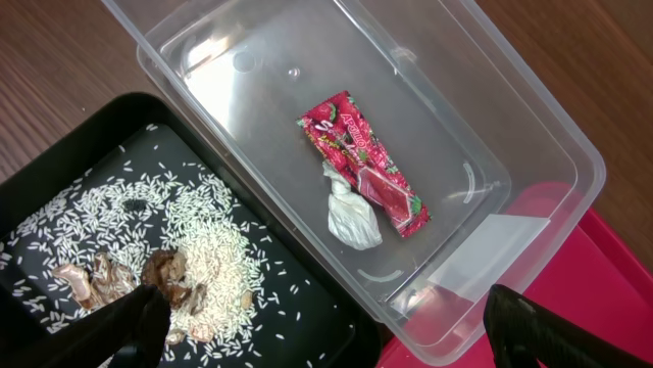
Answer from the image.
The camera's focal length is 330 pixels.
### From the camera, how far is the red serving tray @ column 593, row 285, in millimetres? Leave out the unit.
325

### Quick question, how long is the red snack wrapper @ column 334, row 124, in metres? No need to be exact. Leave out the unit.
0.13

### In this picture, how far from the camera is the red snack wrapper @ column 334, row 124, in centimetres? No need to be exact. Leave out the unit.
28

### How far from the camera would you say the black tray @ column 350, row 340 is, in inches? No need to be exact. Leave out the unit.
11

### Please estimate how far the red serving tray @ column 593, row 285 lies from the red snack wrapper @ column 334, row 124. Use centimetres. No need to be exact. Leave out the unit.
30

